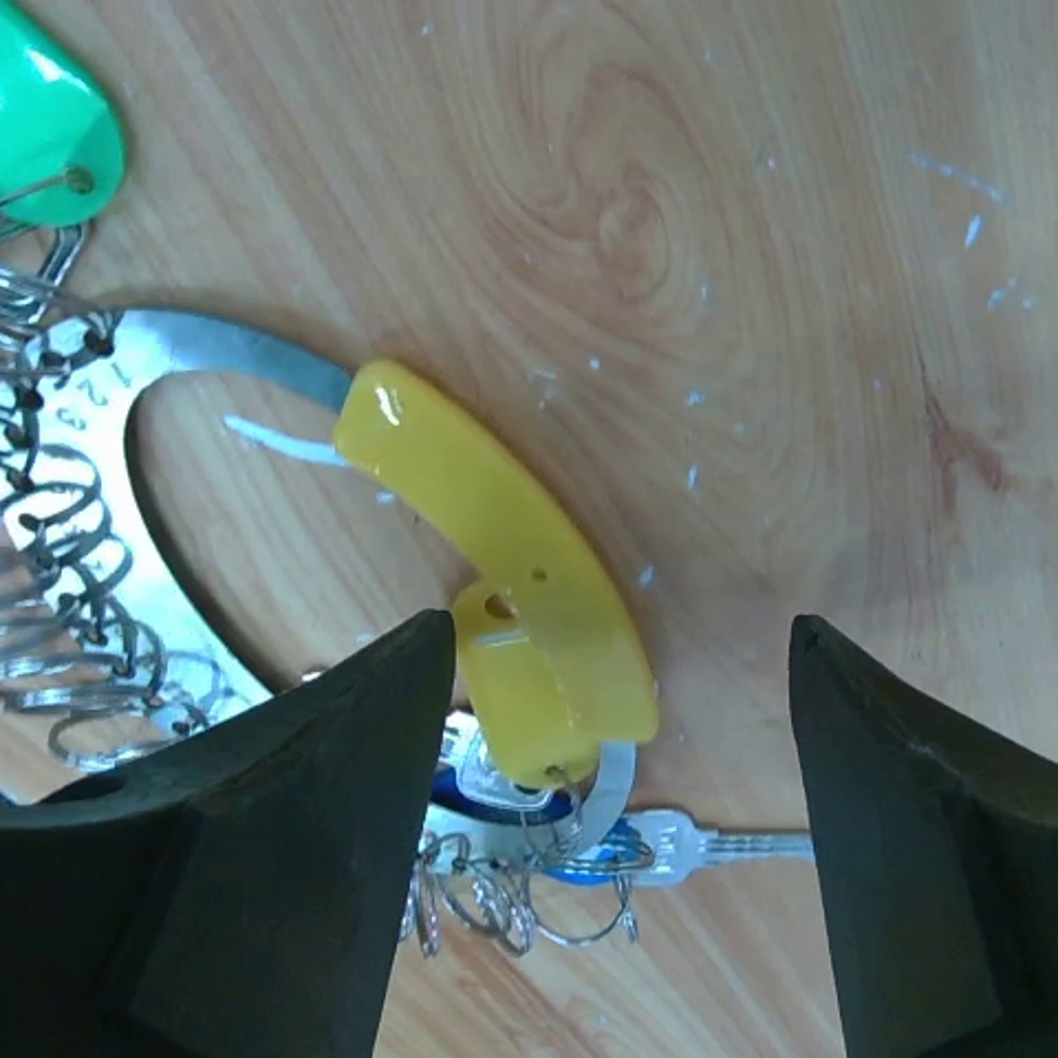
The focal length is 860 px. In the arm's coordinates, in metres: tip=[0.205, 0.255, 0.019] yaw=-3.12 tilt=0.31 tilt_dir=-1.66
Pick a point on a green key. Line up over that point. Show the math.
Green key: at (36, 122)
Going straight down, the gripper lands at: (617, 636)
Offset right in the picture ≈ -0.070 m
Offset up in the picture ≈ 0.082 m
Picture right, in the arm's axes = (cos(yaw), sin(yaw)) = (cos(-3.12), sin(-3.12)) = (-1.000, -0.022)
Picture up, in the arm's axes = (-sin(yaw), cos(yaw)) = (0.022, -1.000)
Move = offset right * picture right + offset up * picture up = -0.070 * (-1.000, -0.022) + 0.082 * (0.022, -1.000) = (0.072, -0.080) m
Goal = tip + move = (0.205, 0.255) + (0.072, -0.080) = (0.277, 0.175) m
Distance to move = sqrt(0.072^2 + (-0.080)^2) = 0.108 m
Already lined up (within 0.02 m)? 0.108 >= 0.02, so no
